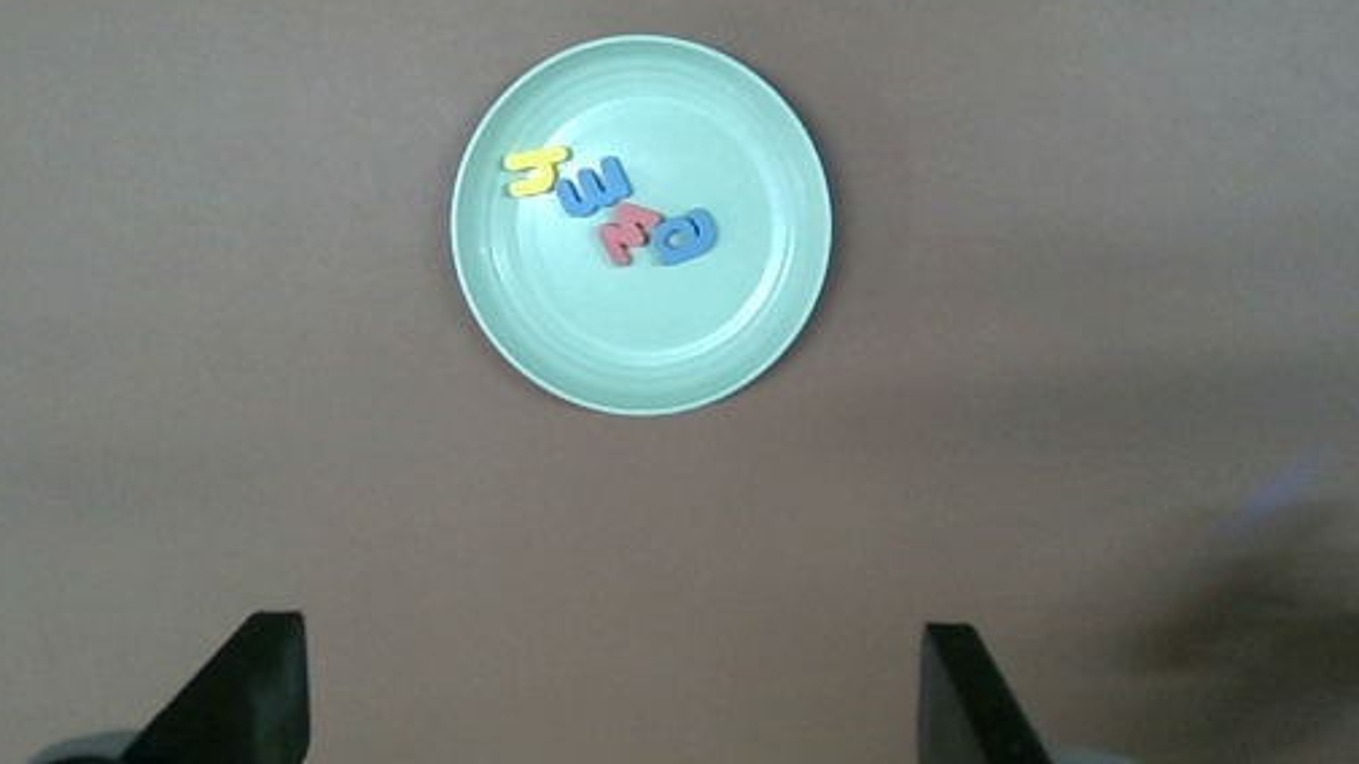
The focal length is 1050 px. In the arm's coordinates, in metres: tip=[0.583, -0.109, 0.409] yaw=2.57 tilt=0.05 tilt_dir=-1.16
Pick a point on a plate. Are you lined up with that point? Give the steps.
Plate: pixel (663, 329)
Spot straight below the gripper: (692, 348)
Error right in the picture ~ -0.016 m
Error up in the picture ~ 0.010 m
Picture right, in the arm's axes = (cos(yaw), sin(yaw)) = (cos(2.57), sin(2.57)) = (-0.841, 0.541)
Picture up, in the arm's axes = (-sin(yaw), cos(yaw)) = (-0.541, -0.841)
Move = error right * picture right + error up * picture up = -0.016 * (-0.841, 0.541) + 0.010 * (-0.541, -0.841) = (0.008, -0.017) m
Goal = tip + move = (0.583, -0.109) + (0.008, -0.017) = (0.591, -0.126) m
Distance to move = sqrt(0.008**2 + (-0.017)**2) = 0.019 m
Lined up (within 0.02 m)? 0.019 < 0.02, so yes
